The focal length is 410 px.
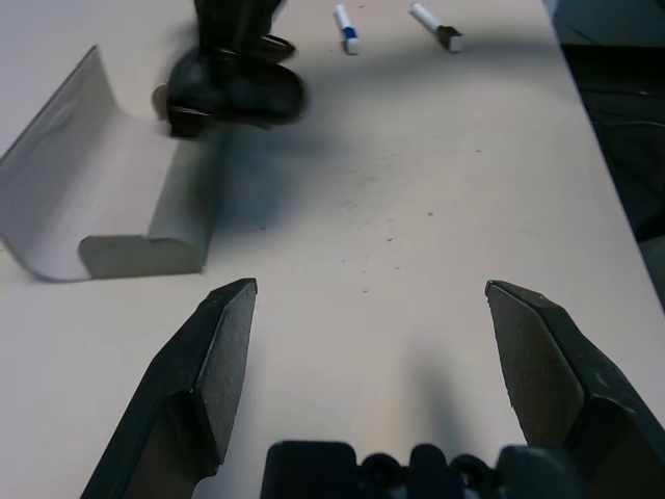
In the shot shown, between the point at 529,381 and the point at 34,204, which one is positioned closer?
the point at 529,381

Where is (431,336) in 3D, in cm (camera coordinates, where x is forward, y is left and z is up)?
(17.0, -4.1, -3.5)

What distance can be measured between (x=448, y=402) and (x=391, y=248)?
0.079 m

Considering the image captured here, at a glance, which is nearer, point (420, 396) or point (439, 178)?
point (420, 396)

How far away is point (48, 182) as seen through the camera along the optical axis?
0.658 ft

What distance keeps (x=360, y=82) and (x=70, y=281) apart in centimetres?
24.4

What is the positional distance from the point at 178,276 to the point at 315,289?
6.8 centimetres

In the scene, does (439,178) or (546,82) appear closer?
(439,178)

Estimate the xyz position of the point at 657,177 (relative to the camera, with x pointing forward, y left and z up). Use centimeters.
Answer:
(130.3, -104.2, 23.8)

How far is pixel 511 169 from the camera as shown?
0.241 meters

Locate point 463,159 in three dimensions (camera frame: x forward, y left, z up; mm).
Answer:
(250, -80, 56)

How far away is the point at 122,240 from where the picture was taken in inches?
7.17

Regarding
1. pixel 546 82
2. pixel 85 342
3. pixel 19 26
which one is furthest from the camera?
pixel 19 26

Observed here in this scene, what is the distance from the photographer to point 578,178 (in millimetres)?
232

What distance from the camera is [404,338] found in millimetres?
170

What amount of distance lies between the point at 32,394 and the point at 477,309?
0.185 m

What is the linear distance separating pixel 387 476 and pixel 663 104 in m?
2.063

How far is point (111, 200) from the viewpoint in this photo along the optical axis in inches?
9.04

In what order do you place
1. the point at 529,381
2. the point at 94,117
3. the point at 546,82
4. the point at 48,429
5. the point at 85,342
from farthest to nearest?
the point at 546,82
the point at 94,117
the point at 85,342
the point at 48,429
the point at 529,381

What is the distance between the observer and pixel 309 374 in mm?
161

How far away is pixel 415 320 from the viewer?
0.575 feet

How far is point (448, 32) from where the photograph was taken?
1.147ft

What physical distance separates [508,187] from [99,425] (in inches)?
8.91
